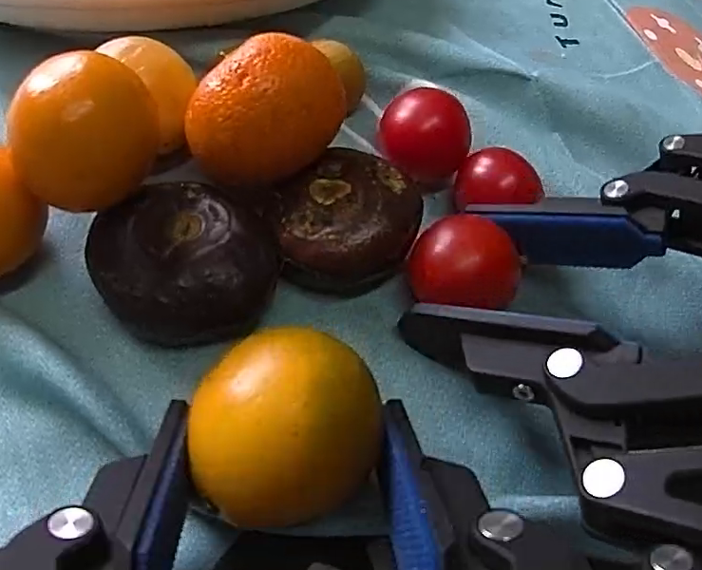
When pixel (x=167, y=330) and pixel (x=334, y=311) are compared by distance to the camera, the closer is pixel (x=167, y=330).
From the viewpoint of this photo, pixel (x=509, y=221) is 6.1 in away.
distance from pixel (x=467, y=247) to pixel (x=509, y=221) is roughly 0.8 in
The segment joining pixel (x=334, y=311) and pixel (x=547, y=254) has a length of 2.4 in.
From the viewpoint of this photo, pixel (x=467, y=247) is 5.7 in away.
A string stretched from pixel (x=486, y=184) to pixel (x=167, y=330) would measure 3.8 in.
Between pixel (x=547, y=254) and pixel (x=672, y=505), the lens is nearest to pixel (x=672, y=505).
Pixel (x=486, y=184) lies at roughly 6.5 in from the camera.
